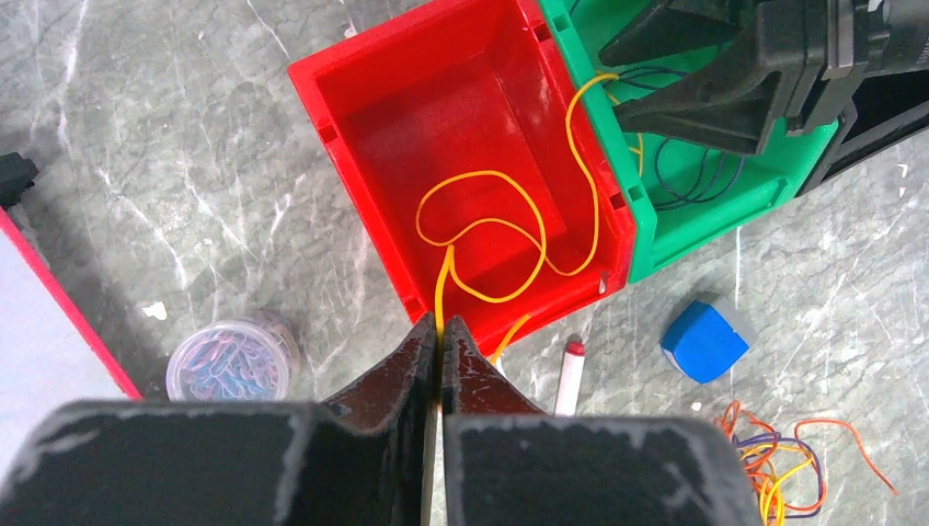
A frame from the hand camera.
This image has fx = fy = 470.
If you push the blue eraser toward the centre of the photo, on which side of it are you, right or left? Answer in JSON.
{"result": "right"}

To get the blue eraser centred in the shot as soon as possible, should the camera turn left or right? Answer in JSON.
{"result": "right"}

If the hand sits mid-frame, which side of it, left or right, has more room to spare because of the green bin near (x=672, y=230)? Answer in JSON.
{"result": "left"}

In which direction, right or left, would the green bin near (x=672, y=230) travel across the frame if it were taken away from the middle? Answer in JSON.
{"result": "right"}

